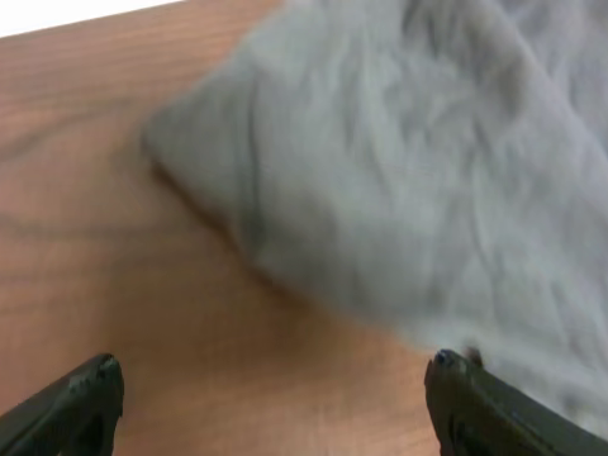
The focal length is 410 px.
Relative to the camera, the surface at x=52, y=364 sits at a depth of 161mm.
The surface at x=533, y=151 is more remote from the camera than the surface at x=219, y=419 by 64mm.
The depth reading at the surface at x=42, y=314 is 168mm.
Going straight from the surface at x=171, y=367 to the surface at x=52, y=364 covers 49mm.
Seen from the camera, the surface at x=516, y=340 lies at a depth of 184mm.
